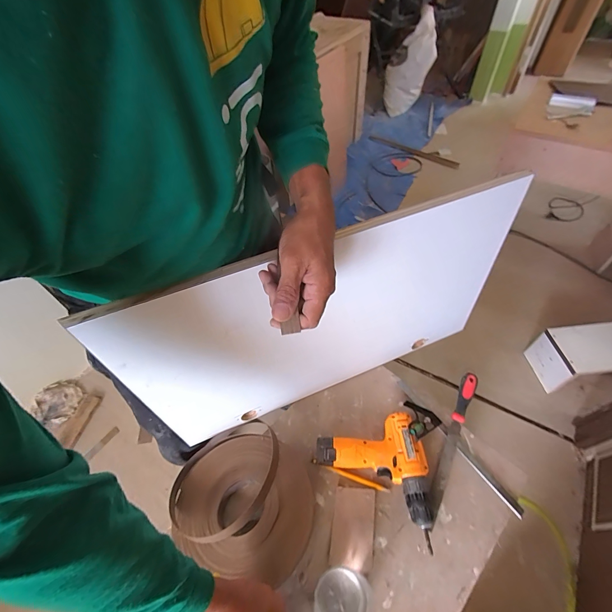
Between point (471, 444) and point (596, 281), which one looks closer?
point (471, 444)

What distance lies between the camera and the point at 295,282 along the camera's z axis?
34.9cm

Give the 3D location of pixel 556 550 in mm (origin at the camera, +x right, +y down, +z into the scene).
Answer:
(701, 686, 894)

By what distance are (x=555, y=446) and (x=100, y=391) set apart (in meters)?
1.680

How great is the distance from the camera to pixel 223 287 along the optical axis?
41.7 centimetres

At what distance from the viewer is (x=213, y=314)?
0.442 metres

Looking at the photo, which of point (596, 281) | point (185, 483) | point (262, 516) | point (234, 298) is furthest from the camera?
point (596, 281)

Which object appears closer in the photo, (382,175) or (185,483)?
(185,483)

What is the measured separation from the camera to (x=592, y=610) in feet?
2.647

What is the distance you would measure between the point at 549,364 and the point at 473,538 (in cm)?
87.4

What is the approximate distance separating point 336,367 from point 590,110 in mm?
1426

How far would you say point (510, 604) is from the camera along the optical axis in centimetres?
83.9

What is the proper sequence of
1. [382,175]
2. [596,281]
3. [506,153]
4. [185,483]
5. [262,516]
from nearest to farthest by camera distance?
[262,516]
[185,483]
[506,153]
[596,281]
[382,175]

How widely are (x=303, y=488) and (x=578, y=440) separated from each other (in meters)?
1.036

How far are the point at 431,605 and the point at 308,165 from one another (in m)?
0.662

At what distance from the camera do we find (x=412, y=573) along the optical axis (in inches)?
20.14

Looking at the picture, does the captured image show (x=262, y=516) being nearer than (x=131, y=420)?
Yes

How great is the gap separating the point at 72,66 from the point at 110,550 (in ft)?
1.205

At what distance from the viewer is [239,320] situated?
1.516 feet

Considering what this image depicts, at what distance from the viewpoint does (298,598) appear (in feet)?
1.642

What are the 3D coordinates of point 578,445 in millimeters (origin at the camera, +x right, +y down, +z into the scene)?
(892, 458, 1049)

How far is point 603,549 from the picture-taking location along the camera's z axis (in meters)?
0.828

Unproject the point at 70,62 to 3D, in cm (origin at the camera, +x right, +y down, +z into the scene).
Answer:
(-12.0, -12.4, 16.3)
